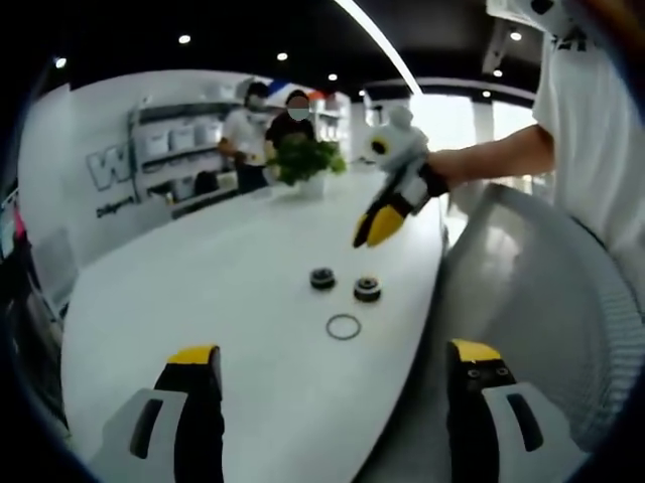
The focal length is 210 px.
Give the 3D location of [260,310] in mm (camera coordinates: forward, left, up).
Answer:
(303, 104, -97)

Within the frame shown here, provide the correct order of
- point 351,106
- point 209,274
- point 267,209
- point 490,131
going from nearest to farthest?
1. point 209,274
2. point 267,209
3. point 490,131
4. point 351,106

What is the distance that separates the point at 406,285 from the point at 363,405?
0.21m

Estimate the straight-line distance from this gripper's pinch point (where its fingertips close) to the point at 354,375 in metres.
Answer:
0.12

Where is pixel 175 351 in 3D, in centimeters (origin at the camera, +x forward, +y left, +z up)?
(21.6, 21.4, -14.7)

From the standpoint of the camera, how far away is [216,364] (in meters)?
0.08

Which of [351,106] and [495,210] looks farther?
[351,106]

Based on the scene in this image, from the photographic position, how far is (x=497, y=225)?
24.7 cm

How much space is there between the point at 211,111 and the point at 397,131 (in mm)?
2792

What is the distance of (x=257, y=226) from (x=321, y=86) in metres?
4.53

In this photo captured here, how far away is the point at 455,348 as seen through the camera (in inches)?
3.58

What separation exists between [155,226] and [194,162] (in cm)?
175.1

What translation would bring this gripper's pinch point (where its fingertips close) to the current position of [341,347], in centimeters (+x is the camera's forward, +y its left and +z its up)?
(11.9, -1.1, -6.2)

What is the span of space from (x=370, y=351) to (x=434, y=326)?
4.34 inches

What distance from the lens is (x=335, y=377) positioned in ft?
0.65

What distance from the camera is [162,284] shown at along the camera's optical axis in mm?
373

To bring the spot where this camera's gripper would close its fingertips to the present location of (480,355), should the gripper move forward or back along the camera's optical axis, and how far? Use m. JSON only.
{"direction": "back", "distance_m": 0.040}

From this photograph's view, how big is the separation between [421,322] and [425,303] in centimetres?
4.2

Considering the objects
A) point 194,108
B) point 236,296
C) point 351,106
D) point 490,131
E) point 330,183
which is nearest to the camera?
point 236,296

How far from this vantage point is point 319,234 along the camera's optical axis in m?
0.56

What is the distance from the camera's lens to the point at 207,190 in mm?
2065

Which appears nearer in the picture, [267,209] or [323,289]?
[323,289]

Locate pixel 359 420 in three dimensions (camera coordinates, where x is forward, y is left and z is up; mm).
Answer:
(149, -28, -161)

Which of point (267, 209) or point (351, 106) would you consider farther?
point (351, 106)

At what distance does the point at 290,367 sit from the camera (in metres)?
0.21

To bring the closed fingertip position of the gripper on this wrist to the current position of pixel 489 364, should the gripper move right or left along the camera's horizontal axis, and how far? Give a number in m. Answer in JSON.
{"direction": "right", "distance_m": 0.070}

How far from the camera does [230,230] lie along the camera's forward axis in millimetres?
655
